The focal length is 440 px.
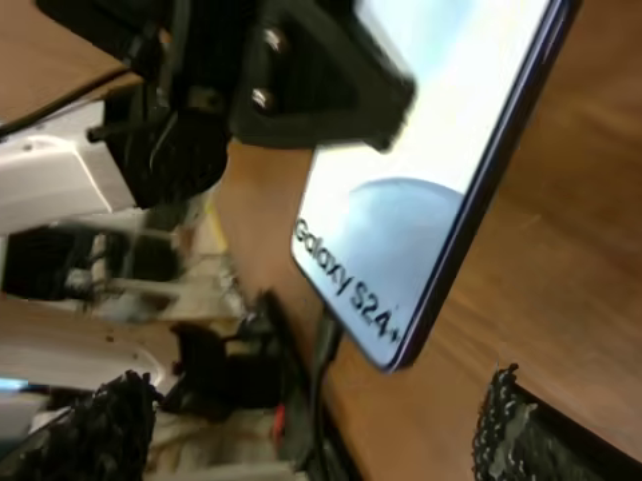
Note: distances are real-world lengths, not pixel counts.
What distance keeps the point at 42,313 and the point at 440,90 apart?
1.235 ft

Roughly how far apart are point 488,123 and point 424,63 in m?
0.028

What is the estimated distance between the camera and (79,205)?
27.2cm

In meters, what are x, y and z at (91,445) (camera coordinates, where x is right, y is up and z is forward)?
(-0.037, -0.033, 0.070)

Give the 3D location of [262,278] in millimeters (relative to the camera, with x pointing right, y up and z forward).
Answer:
(-91, -60, 681)

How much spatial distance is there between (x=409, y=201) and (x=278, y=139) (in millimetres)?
64

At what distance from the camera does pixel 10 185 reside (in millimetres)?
256

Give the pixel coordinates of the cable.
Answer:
(325, 338)

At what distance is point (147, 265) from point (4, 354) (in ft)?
11.479

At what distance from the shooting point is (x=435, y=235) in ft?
0.357

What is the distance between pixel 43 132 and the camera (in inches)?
10.34

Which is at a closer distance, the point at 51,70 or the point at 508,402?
the point at 508,402

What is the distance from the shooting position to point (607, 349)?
25.7cm

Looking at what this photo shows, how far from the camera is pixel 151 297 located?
324.8cm

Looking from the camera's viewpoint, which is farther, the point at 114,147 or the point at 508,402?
the point at 114,147

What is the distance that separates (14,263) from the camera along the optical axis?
2591 millimetres

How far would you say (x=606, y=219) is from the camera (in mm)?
270

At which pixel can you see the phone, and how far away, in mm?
(415, 227), 115 mm

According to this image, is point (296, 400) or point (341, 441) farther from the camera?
point (296, 400)
